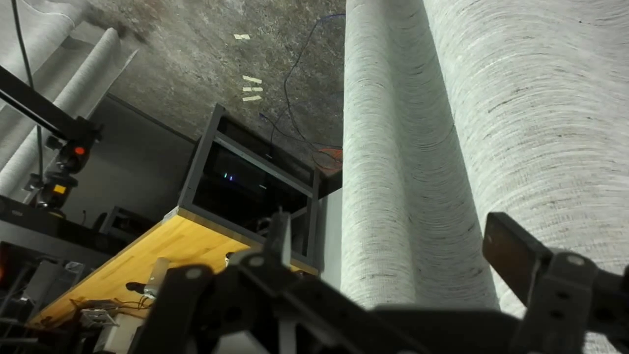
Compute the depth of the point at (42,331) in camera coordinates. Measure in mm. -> 4403
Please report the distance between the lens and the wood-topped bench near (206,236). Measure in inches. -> 76.0
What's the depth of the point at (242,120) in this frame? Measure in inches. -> 93.8
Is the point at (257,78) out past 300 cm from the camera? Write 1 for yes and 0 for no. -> 0
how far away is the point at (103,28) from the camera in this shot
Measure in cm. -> 195.6
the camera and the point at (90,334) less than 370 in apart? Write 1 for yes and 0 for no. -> 1
